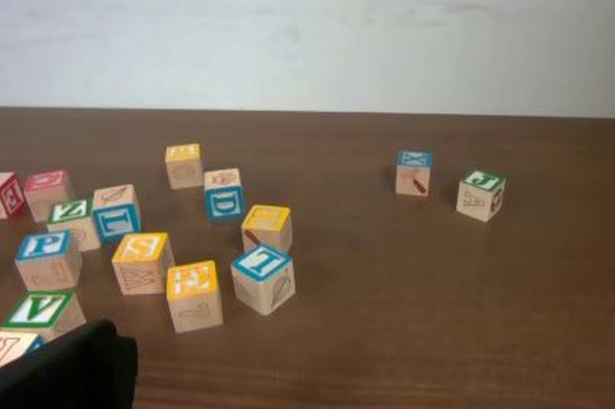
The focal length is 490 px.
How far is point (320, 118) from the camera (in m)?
0.618
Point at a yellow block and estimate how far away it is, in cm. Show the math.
Pixel: (191, 277)
Opposite edges: (167, 284), (215, 275)
Apparent size = sqrt((215 - 167)**2 + (284 - 275)**2) = 49 px
Actual size ~ 3.0 cm
Distance = focal length * actual size / apparent size = 490 * 3.0 / 49 = 30.0 cm
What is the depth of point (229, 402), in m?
0.274
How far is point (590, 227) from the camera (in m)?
0.421
